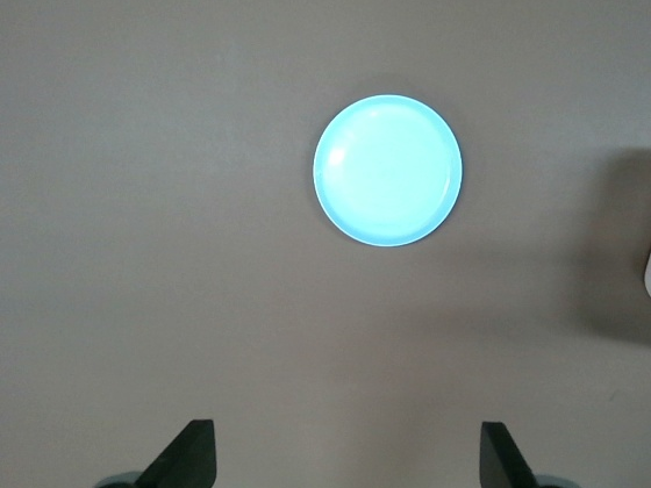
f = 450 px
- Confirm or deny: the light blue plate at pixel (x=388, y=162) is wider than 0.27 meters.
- No.
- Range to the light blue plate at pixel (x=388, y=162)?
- 57.5 centimeters.
